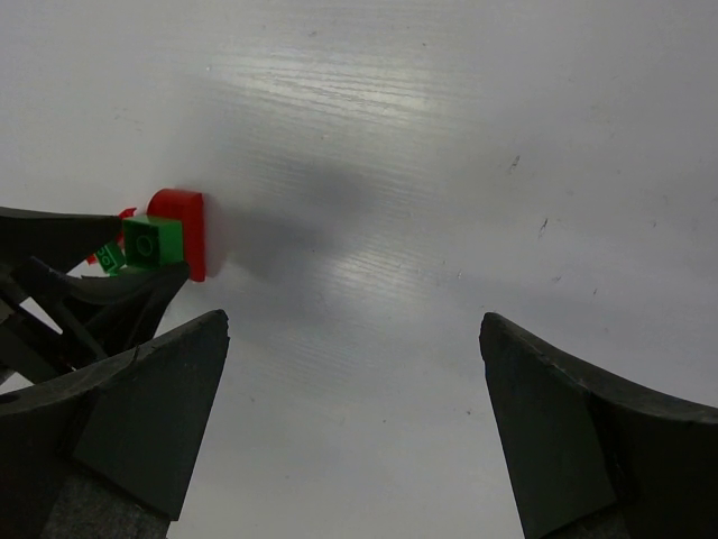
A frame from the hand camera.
Prompt: Which side edge of the image is the red lego at [181, 204] close to, left or right?
(A) left (B) right
Response: A

Prompt: A puck slides from the red lego at [181, 204] horizontally toward the right border of the image. Will it go over the image's central vertical line?
(A) no (B) yes
Response: B

